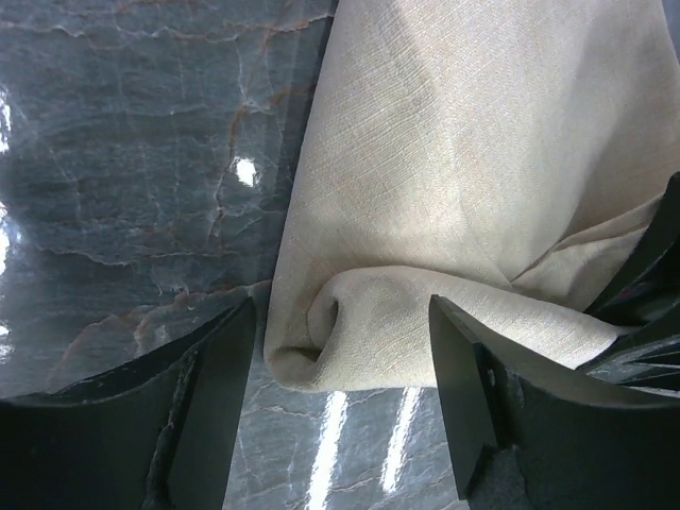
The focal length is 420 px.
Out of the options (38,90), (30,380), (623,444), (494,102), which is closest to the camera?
(623,444)

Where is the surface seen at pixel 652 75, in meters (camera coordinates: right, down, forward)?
(0.170, -0.100, 0.229)

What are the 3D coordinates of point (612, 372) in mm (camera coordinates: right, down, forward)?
(138, 60, 214)

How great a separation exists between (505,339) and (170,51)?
0.387ft

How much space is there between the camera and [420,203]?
0.550ft

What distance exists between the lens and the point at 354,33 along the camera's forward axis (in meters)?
0.14

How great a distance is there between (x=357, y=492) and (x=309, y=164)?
0.18 meters

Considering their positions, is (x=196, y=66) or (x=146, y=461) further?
(x=196, y=66)

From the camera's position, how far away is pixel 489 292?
0.609 feet

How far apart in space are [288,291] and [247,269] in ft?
0.06

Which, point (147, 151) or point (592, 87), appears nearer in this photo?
point (147, 151)

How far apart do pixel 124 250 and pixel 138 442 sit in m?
0.08

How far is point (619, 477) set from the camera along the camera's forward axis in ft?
0.17

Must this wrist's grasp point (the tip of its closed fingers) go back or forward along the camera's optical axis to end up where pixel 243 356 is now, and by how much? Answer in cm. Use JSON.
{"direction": "back", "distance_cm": 2.0}

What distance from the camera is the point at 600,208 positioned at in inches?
9.48

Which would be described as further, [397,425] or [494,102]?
[397,425]

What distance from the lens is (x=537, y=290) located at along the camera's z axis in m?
0.23

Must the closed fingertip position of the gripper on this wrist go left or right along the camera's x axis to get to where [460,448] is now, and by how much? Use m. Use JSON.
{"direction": "right", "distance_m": 0.032}

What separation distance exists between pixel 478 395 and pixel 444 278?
0.09 meters

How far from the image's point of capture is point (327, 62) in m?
0.14

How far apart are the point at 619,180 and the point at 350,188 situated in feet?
0.60

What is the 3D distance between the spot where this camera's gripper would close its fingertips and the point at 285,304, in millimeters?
21

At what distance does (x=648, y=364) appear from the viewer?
21.0 cm

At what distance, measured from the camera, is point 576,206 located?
9.20 inches

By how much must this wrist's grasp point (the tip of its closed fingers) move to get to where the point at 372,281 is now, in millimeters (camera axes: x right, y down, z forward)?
(11, -9, 6)

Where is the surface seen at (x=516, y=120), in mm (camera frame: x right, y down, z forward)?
(78, -62, 189)

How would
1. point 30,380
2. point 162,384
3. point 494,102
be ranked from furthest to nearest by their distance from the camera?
point 494,102 → point 30,380 → point 162,384
